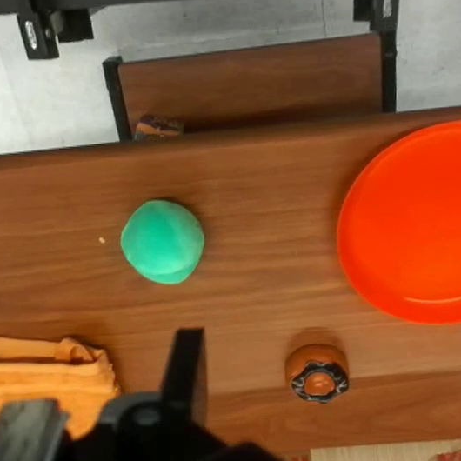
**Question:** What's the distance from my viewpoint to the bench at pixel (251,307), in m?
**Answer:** Around 0.59 m

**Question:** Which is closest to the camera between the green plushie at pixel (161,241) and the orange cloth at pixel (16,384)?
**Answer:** The green plushie

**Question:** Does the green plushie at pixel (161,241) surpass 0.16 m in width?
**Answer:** No

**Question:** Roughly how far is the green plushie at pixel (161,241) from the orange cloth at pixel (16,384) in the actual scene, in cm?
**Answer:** Around 24 cm

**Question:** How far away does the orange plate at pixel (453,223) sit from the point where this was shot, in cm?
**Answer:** Around 54 cm

